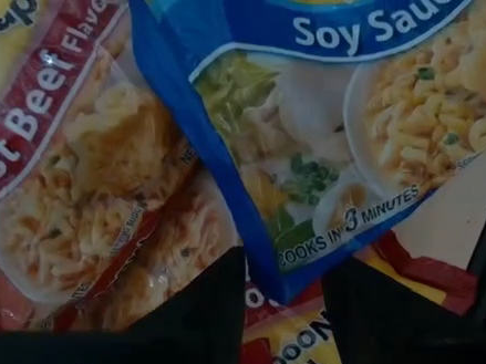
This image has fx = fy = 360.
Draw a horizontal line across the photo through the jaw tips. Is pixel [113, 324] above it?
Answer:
No.
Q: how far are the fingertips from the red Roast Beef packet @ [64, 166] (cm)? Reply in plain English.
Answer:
Straight-line range from the fingertips to the red Roast Beef packet @ [64, 166]: 7.5 cm.
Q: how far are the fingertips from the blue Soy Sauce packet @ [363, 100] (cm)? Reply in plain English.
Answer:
Straight-line range from the fingertips to the blue Soy Sauce packet @ [363, 100]: 5.2 cm.
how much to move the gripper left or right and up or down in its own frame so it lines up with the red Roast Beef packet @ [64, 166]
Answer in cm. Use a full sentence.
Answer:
To center the red Roast Beef packet @ [64, 166] on the tool axis, the gripper moves 6.9 cm to the left and 2.8 cm up.
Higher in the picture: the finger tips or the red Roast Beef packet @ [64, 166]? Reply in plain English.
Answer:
The red Roast Beef packet @ [64, 166] is higher in the picture.
